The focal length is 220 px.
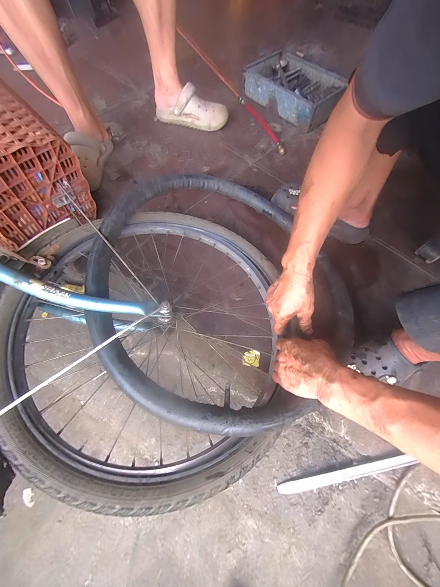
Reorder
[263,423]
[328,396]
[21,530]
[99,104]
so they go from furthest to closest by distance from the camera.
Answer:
[99,104] → [21,530] → [263,423] → [328,396]

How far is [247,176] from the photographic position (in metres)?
0.651

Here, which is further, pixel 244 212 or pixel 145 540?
pixel 244 212

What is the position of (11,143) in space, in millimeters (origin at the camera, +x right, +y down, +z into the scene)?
(-339, -243, 350)

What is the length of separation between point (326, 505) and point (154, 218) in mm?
655

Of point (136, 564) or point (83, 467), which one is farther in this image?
point (136, 564)

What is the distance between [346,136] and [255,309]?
31.5 cm

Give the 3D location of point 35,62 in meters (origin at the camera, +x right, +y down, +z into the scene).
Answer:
(-0.423, -0.532, 0.495)

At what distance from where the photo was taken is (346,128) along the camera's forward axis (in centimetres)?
26.9

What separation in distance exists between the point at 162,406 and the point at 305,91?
1048 millimetres

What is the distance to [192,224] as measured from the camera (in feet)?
1.649

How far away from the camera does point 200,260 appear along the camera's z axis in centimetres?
52.8

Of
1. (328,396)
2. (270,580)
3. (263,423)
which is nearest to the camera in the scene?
(328,396)

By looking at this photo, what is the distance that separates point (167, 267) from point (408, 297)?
1.469 feet

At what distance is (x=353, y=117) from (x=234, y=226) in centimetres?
34.0

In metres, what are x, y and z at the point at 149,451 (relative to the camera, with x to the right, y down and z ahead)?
(-0.140, 0.314, 0.429)

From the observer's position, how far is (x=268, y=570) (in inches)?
14.37

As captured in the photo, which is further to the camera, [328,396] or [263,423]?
[263,423]

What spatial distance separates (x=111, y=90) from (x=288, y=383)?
121.3 centimetres

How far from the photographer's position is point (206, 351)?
45.2cm

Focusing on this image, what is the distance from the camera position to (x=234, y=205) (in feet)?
1.997

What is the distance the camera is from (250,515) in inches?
15.40

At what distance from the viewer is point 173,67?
644 mm
